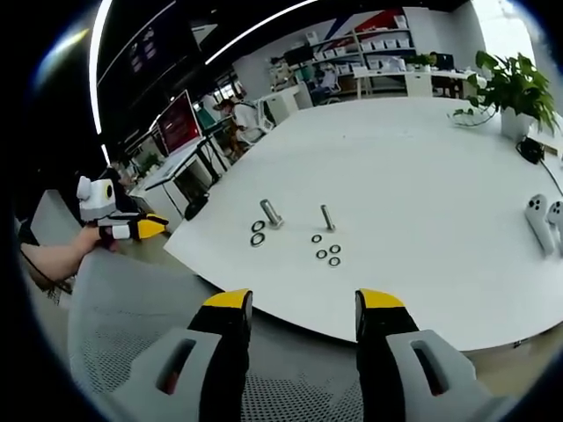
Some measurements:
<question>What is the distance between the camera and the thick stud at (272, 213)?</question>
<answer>That's 38.3 centimeters.</answer>
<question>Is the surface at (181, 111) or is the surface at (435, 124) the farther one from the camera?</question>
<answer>The farther one is the surface at (181, 111).</answer>
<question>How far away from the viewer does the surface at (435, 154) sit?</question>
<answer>Around 38.1 centimeters.</answer>
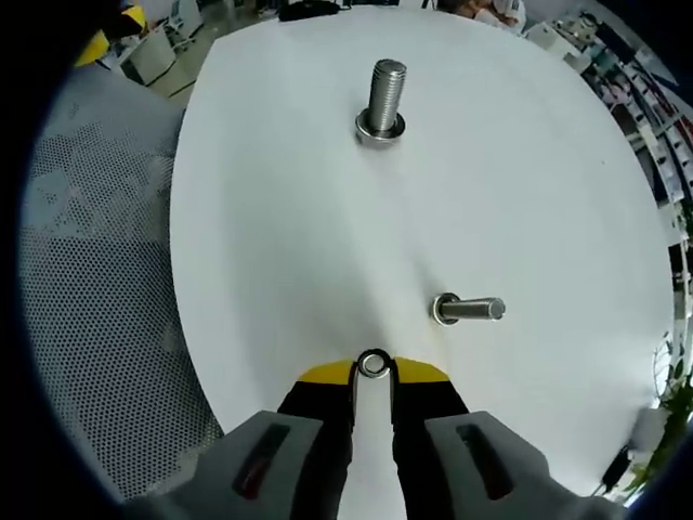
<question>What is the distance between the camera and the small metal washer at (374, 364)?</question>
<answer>That's 12.9 centimeters.</answer>
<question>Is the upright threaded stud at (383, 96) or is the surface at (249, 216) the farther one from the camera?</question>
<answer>The farther one is the surface at (249, 216).</answer>
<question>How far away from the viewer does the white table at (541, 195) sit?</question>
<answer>Around 16.6 centimeters.</answer>
